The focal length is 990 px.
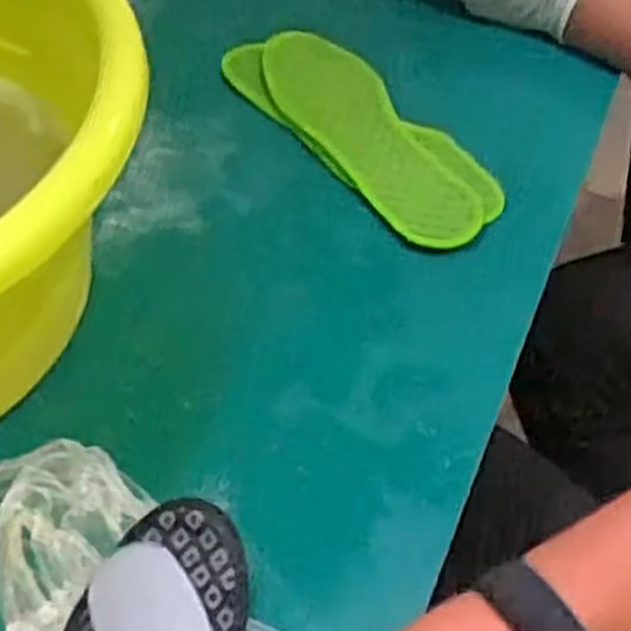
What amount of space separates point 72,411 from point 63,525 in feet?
0.255

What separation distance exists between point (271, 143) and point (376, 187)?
0.287ft

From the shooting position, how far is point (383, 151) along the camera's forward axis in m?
0.728

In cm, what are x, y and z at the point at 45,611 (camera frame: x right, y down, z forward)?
(-13.7, 15.0, 48.5)

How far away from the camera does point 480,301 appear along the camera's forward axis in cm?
64.6

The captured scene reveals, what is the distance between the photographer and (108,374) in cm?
59.4

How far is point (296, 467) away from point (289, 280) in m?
0.145

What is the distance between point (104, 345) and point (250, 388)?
9.4 centimetres

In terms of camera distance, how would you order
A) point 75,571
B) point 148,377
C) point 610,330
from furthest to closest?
point 610,330 > point 148,377 > point 75,571

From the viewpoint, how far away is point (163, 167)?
2.367 feet

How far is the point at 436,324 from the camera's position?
633 millimetres

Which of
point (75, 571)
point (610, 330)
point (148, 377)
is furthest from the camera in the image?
point (610, 330)

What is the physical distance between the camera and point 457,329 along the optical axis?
2.059 ft

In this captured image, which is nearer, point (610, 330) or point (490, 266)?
point (490, 266)

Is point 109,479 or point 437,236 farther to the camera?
point 437,236

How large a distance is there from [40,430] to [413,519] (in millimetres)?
219

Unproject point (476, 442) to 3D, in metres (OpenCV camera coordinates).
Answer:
(0.092, 0.074, 0.563)

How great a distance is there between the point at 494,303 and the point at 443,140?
0.155 metres

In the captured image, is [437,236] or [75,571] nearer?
[75,571]

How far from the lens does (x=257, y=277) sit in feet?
2.145

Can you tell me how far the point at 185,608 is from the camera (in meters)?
0.470

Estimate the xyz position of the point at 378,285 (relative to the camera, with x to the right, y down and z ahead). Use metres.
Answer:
(0.041, -0.018, 0.650)

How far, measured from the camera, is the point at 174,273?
0.654m
